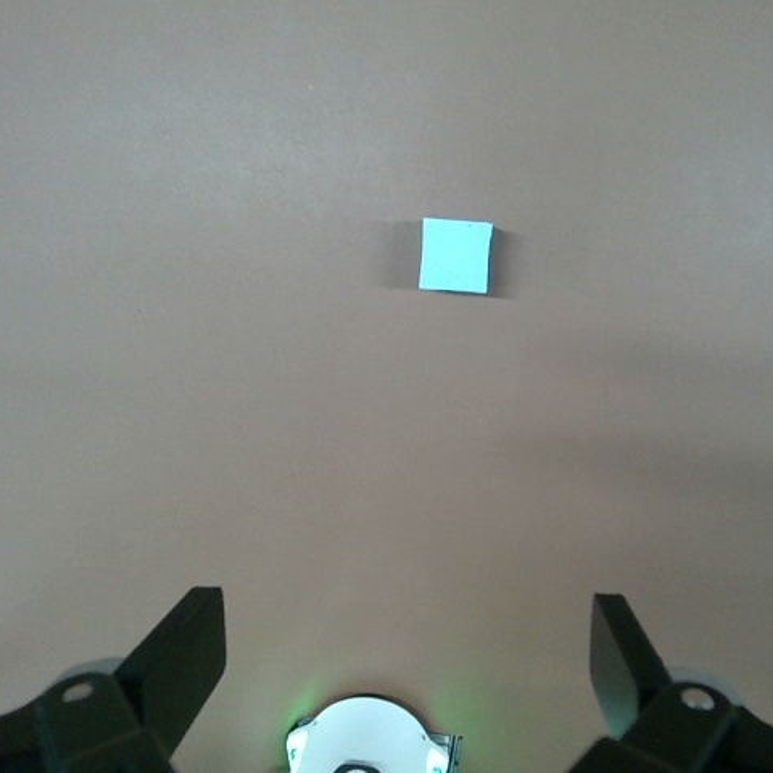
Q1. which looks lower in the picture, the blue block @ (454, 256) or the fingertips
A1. the fingertips

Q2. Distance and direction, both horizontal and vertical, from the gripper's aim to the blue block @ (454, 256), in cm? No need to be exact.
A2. 2 cm right, 15 cm up

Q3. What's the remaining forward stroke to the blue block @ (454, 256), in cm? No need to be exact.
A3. 38 cm

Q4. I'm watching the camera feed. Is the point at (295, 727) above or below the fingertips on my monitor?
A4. below

